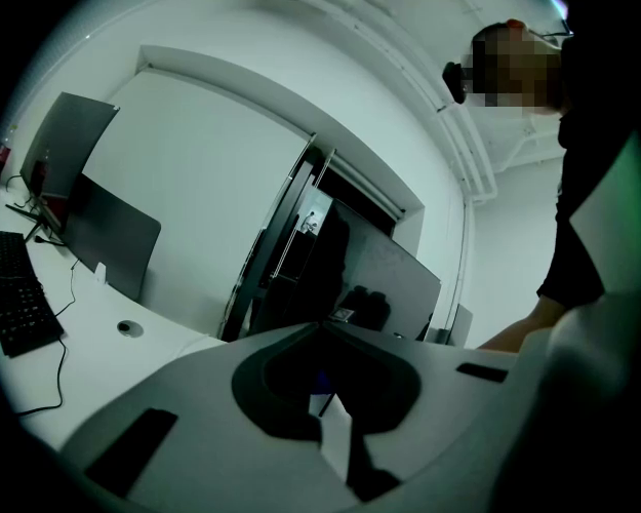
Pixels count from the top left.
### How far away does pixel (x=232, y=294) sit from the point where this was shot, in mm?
596 millimetres

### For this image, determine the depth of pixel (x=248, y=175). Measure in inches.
23.0 inches

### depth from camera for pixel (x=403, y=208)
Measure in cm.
106.8 centimetres

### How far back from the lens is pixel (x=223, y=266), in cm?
56.2 centimetres

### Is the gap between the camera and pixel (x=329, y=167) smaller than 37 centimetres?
Nope

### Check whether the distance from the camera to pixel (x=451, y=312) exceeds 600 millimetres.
Yep

